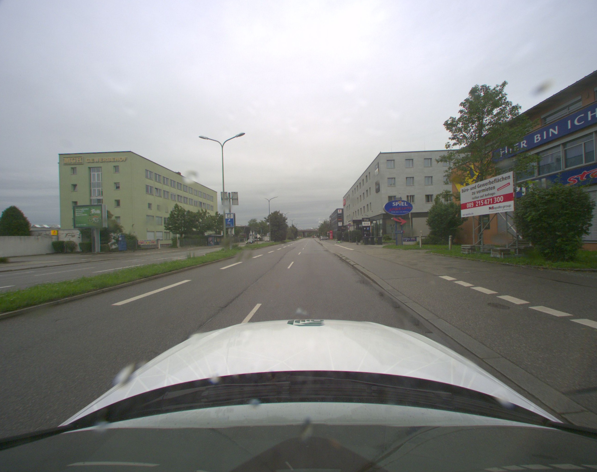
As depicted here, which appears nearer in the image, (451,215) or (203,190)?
(451,215)

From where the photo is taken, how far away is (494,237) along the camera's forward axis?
61.6 feet

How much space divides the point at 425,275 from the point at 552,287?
2.80 metres

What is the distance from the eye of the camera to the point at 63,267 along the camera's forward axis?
628 inches

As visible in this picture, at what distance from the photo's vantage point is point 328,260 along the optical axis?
567 inches

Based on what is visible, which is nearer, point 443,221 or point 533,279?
point 533,279

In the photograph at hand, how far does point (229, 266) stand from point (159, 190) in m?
51.3

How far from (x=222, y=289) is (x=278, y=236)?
49867 millimetres

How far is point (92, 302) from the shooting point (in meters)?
5.38

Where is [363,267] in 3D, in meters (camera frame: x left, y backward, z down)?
(-2.67, -9.88, 1.43)

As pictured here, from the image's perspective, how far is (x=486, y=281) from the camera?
609 cm

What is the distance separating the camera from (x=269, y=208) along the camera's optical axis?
49180 millimetres

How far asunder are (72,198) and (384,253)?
58905 mm

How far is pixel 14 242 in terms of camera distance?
25743mm

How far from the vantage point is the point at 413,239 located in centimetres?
2706

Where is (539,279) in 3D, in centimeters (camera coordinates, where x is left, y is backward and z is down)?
(-607, -573, 114)

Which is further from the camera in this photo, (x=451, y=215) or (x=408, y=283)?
(x=451, y=215)

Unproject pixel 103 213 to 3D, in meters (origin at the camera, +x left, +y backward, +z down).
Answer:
(24.43, -27.46, -2.60)

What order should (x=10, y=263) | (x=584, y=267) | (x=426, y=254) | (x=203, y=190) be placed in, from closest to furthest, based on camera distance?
(x=584, y=267) < (x=426, y=254) < (x=10, y=263) < (x=203, y=190)

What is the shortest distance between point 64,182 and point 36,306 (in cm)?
5796

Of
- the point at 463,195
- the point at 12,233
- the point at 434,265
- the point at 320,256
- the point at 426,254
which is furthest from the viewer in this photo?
the point at 12,233

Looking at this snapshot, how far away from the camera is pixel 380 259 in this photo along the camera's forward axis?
12418 millimetres

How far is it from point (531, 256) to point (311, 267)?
907 cm
